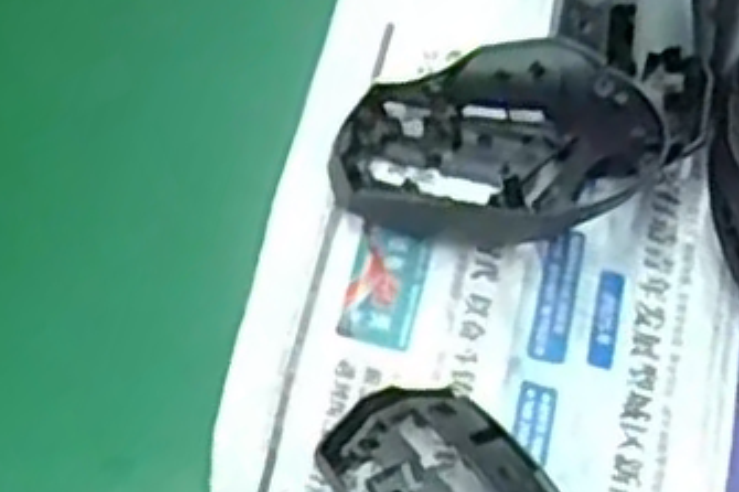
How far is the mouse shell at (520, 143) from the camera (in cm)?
48.9
